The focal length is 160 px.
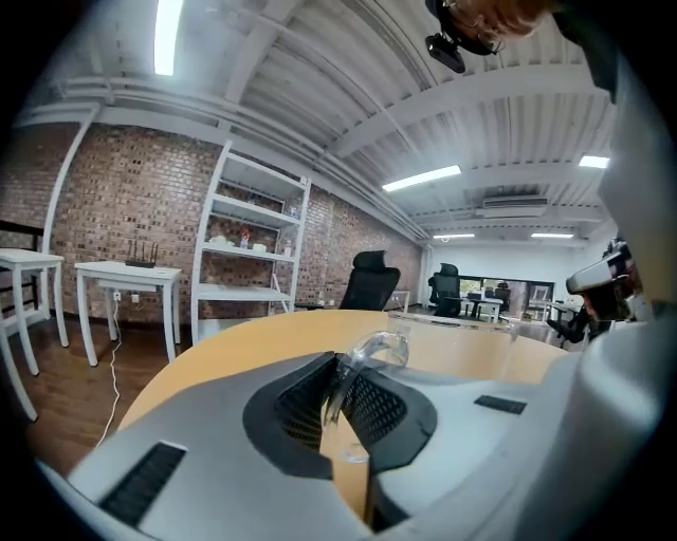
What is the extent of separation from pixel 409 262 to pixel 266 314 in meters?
4.505

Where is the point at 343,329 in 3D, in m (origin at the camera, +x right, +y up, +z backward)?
(0.023, -0.202, -0.517)

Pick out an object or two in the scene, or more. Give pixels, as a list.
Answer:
- curved glass handle (381, 346)

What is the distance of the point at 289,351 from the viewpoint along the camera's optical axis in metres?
0.321

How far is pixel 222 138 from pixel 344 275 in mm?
2857

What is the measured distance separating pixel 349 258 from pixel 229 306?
2171mm

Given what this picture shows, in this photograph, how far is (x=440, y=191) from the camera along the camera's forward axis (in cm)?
248.5

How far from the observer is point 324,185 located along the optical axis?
101.03 inches

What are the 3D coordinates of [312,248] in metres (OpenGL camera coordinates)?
(-0.377, 0.319, -2.508)

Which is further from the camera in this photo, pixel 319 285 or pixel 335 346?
pixel 319 285

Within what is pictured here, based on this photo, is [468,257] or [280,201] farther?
[468,257]

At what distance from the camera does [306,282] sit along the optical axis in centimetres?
245.8

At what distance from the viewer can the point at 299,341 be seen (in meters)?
0.378

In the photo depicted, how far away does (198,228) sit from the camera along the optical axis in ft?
4.823

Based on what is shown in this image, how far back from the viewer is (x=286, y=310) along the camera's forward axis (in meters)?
1.755

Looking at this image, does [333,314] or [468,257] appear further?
[468,257]

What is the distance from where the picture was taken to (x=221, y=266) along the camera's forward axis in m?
1.662

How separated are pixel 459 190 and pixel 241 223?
399.8 centimetres
